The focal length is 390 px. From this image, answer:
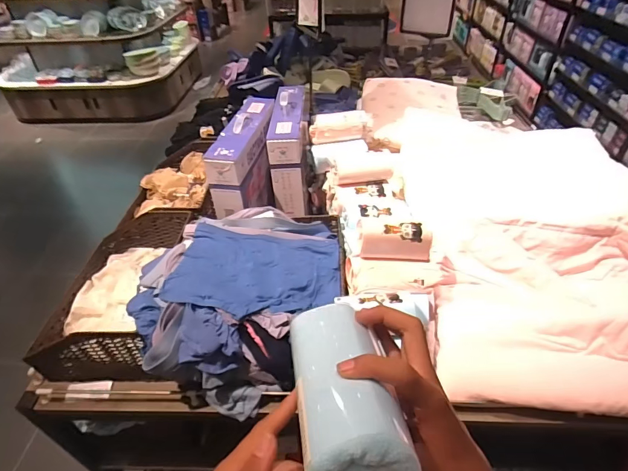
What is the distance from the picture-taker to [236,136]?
1.059 meters

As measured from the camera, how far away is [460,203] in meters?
1.137

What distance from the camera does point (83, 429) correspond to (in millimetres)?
1052

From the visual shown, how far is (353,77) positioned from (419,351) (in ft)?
6.965

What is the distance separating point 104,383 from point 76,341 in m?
0.137

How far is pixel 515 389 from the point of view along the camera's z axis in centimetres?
75.5

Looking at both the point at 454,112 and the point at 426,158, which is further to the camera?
the point at 454,112

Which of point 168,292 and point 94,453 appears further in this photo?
point 94,453

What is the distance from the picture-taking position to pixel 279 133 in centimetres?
106.4

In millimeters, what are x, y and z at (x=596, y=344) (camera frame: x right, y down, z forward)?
(604, 233, 824)

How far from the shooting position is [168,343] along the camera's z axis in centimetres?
74.7

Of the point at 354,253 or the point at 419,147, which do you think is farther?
the point at 419,147

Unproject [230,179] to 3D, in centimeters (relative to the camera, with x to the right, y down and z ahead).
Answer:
(-21.1, -14.2, 98.0)

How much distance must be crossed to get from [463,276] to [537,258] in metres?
0.199

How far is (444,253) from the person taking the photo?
99.8 centimetres

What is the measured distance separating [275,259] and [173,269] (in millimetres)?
228

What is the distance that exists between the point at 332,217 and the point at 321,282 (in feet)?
0.761

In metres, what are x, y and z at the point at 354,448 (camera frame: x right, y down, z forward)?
(0.024, 0.130, 0.235)

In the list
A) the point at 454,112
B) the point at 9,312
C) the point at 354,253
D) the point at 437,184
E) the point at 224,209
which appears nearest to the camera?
the point at 354,253

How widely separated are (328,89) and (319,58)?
1.066 ft

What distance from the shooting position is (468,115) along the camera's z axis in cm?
178.8

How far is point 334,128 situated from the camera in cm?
110.4

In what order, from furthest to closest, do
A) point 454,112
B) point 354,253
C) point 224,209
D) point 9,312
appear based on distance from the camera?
point 9,312 > point 454,112 > point 224,209 > point 354,253
